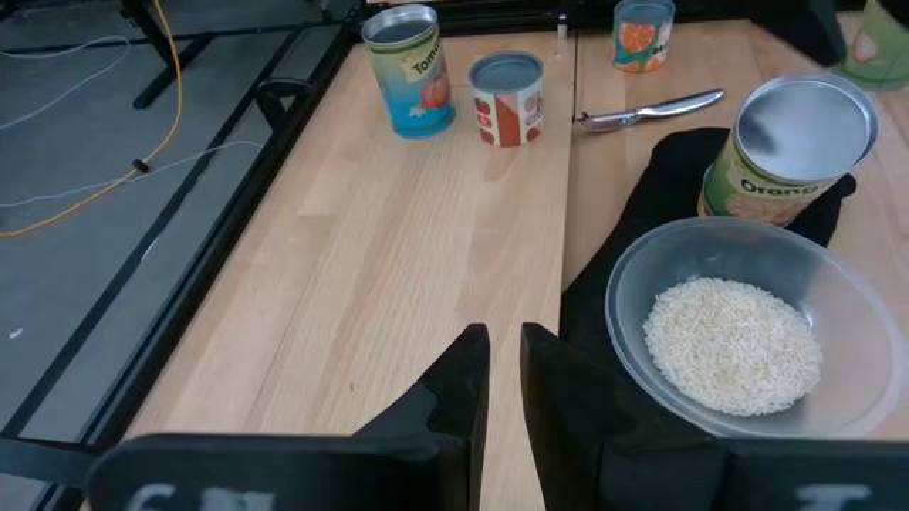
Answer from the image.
sensor-to-tomato can seen at (399, 33) distance - 409 mm.
sideways move to the tomato can seen at (399, 33) - 64 mm left.
L/R of the utensil seen at (611, 121) w.r.t. gripper - Right.
the utensil seen at (611, 121) z-depth - 473 mm.
